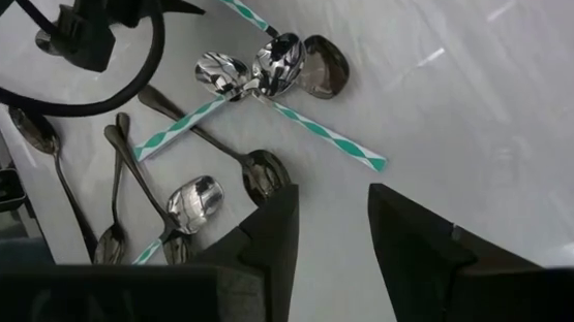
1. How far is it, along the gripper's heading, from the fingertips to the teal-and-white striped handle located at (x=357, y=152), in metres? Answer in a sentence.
The approach-axis offset between the TCP and the teal-and-white striped handle located at (x=357, y=152) is 0.130 m.
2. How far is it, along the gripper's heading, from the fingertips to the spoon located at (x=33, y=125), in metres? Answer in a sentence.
The approach-axis offset between the TCP and the spoon located at (x=33, y=125) is 0.250 m.
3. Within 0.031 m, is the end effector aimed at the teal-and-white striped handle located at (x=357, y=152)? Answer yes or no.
no
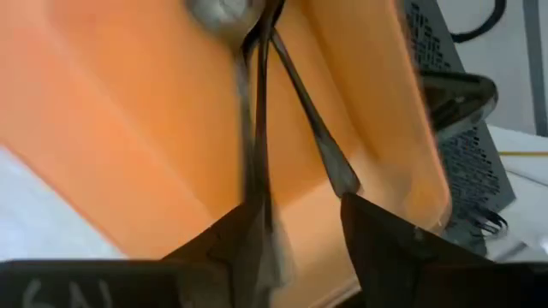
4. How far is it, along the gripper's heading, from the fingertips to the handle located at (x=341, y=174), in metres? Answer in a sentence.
The approach-axis offset between the TCP and the handle located at (x=341, y=174) is 0.066 m.
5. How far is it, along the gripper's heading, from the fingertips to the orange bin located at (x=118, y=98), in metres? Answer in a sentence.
The approach-axis offset between the TCP and the orange bin is 0.044 m.
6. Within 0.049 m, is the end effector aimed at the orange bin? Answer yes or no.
no
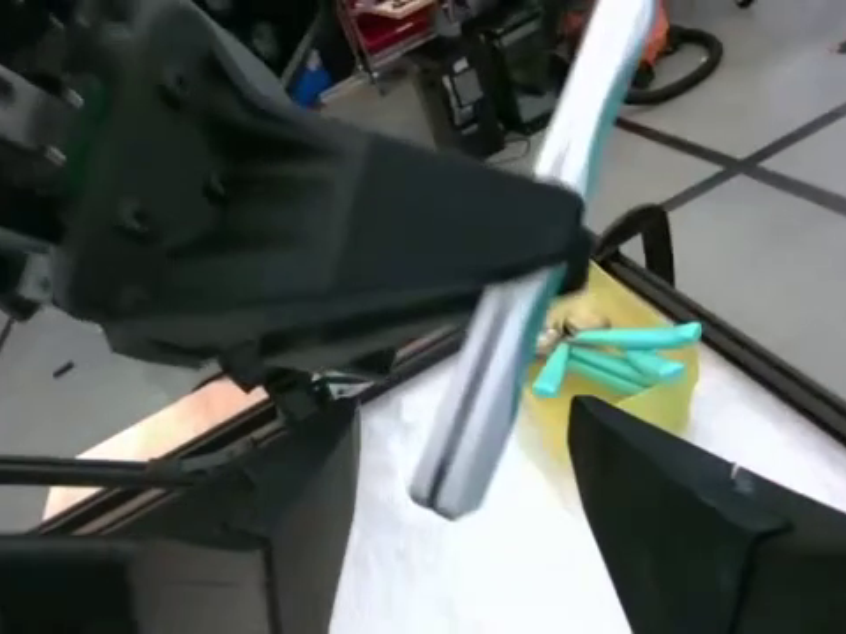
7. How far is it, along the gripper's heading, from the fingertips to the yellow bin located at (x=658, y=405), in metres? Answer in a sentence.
The approach-axis offset between the TCP and the yellow bin is 0.287 m.
